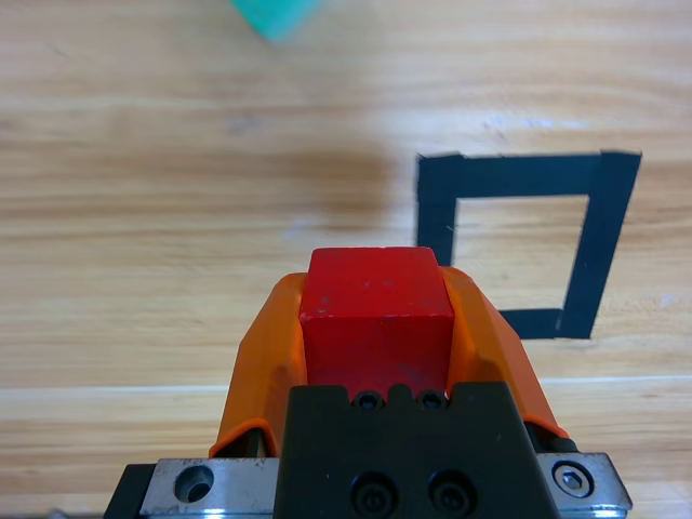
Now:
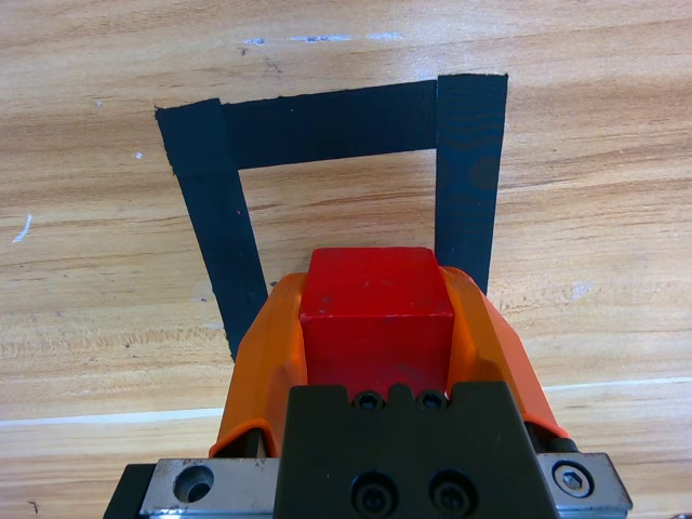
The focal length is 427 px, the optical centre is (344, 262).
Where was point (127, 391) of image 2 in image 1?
hidden
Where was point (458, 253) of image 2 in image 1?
[588, 268]
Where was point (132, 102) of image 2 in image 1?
[404, 150]
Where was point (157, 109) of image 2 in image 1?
[418, 156]
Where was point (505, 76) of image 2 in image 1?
[640, 154]
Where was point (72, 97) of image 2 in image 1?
[366, 144]
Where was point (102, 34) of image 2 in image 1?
[401, 108]
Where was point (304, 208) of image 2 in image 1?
[494, 228]
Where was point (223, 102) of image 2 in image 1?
[463, 155]
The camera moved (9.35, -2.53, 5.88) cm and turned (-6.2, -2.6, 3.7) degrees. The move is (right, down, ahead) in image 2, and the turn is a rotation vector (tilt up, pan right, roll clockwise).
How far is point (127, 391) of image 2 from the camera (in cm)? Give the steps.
Same point in image 1: hidden, so can't triangulate
Estimated depth ≈ 18.8 cm
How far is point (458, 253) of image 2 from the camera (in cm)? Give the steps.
Same point in image 1: (588, 268)
Lens distortion: small
With the camera's turn undone = (588, 268) rotated by (6.2, 2.6, -3.7) degrees = (614, 204)
Shift in x = 614 − 458 = 156 px
Pixels from centre = 614 − 344 = 270 px
Depth = (focal length × move right − pixels from centre × move ahead) / shift = (427 × 9.35 − 270 × 5.88) / 156 = (3992.45 − 1587.6) / 156 = 2404.85 / 156 = 15.4 cm
